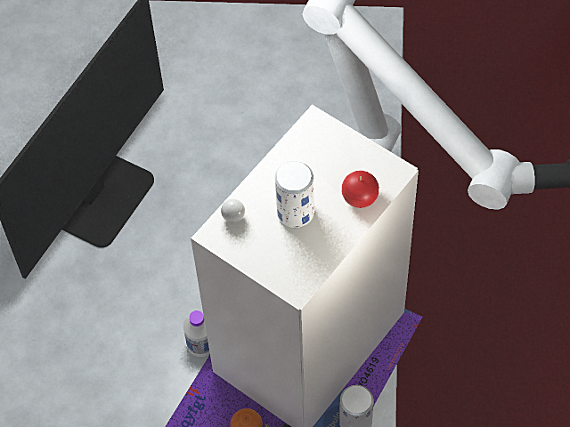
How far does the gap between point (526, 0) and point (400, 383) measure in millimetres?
1424

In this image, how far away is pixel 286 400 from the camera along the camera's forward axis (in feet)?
9.21

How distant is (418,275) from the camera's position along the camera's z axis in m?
4.11

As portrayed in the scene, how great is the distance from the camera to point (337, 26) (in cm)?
271.7

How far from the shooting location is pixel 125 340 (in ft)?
9.90

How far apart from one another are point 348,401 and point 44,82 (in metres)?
1.13

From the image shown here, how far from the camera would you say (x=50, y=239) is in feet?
9.97

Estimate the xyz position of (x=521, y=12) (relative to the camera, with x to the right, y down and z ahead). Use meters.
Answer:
(0.761, -0.647, 4.589)

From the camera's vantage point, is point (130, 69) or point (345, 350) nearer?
point (345, 350)

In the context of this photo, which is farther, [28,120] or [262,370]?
[28,120]

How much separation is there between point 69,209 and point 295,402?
0.68 metres

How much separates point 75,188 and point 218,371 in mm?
501

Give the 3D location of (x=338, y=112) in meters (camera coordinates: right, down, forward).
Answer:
(0.125, -0.234, 3.305)

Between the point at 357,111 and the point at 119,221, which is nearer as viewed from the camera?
the point at 357,111

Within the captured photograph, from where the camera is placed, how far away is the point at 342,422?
112.46 inches

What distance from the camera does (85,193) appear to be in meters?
3.11

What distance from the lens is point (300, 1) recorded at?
182.60 inches

